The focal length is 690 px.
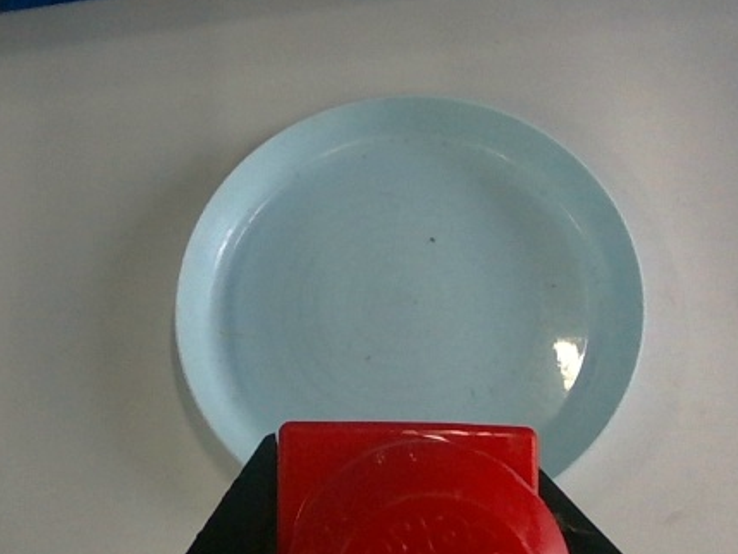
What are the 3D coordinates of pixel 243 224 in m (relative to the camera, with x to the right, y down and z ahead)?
(-0.056, -0.023, 0.303)

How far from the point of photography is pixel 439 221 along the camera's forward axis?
0.305 meters

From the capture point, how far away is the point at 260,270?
298 mm

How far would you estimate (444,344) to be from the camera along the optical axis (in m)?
0.280

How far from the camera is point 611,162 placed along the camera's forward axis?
1.042 ft

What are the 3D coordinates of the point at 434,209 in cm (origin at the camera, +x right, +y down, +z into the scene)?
(2.8, -2.9, 30.7)

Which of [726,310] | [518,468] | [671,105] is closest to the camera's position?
[518,468]

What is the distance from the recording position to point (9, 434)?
0.275 metres

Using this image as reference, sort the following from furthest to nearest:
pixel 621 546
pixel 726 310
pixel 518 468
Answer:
pixel 726 310 > pixel 621 546 > pixel 518 468

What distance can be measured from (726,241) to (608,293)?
5.9 centimetres

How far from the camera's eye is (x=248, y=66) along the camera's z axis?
35.6 cm

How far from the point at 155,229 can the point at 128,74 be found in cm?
9.8

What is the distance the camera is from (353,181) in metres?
0.315

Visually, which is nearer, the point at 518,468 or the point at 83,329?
the point at 518,468

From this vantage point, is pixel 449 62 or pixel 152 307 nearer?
pixel 152 307

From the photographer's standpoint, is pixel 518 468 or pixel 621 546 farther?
pixel 621 546

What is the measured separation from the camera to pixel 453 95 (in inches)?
13.37

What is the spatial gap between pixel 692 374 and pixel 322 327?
14.5cm

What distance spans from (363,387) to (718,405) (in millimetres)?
134

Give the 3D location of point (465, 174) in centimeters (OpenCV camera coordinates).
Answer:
(4.2, -4.5, 31.3)

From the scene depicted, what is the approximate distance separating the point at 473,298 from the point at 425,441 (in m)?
0.217

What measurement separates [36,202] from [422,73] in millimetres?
198

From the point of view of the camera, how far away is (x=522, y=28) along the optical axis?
1.167ft
